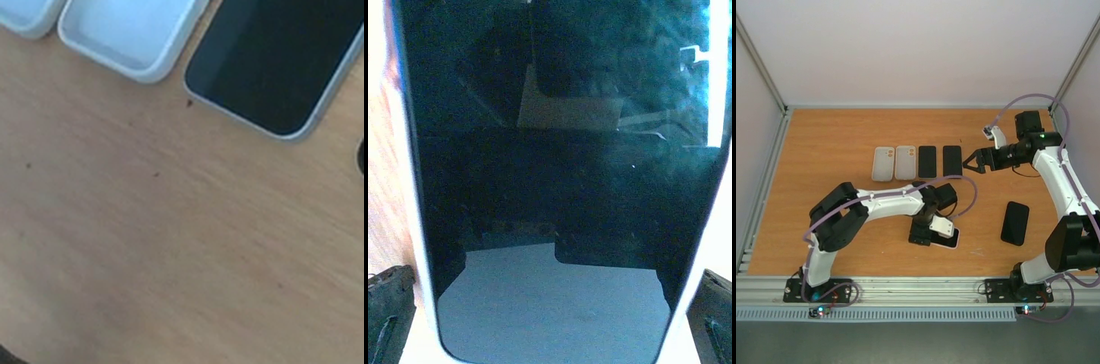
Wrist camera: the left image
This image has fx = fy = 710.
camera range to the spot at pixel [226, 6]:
34 centimeters
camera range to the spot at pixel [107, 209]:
35 centimeters
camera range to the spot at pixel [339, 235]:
30 centimeters
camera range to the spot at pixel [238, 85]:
33 centimeters
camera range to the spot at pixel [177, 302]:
32 centimeters
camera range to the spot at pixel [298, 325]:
29 centimeters
